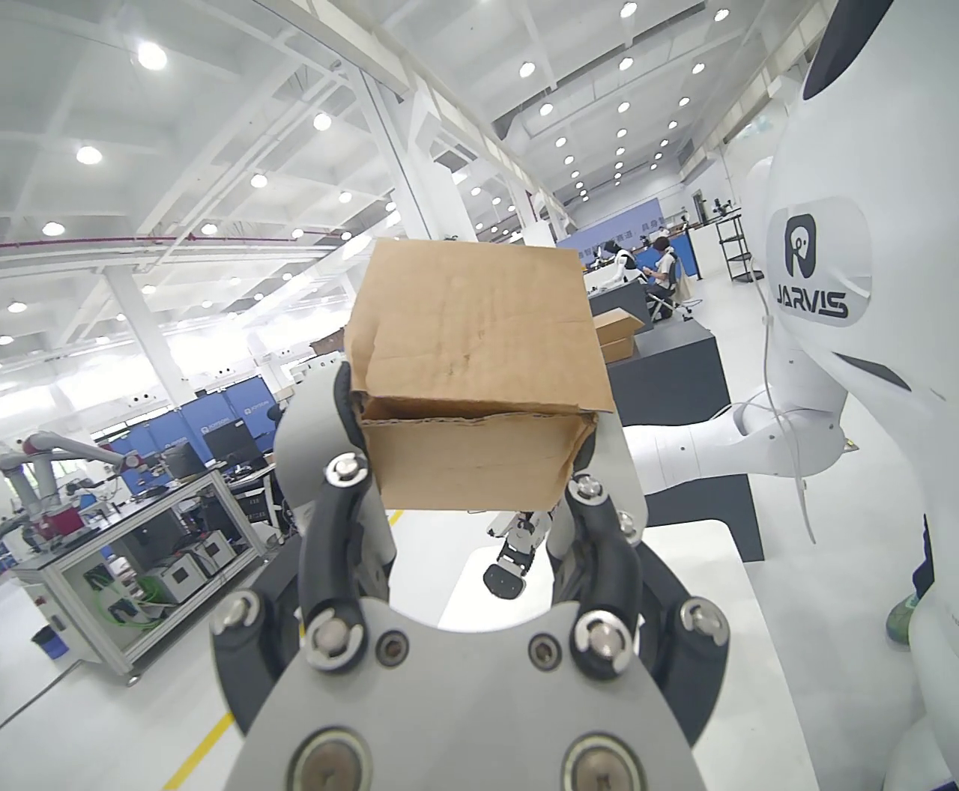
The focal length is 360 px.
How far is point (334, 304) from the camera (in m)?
7.36
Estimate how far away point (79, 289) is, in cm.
492.9
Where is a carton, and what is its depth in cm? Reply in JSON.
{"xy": [472, 375], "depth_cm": 10.4}
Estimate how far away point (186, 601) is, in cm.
245.1
